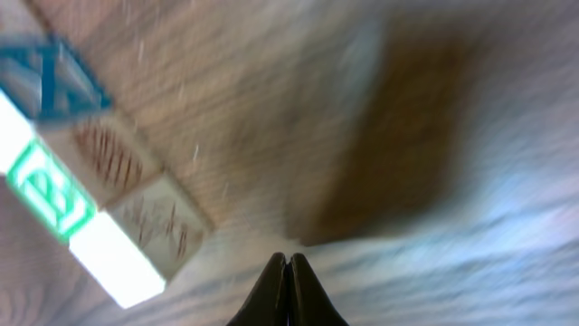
Prompt: how far away is the spot at 412,132 from the camera in this shot
Response: 7.8 centimeters

Prompt: how far away is the spot at 478,258 from the camera in this shot
Response: 8.5 centimeters

Prompt: how far away is the spot at 52,224 from the camera in this shot
Response: 9.9 centimeters

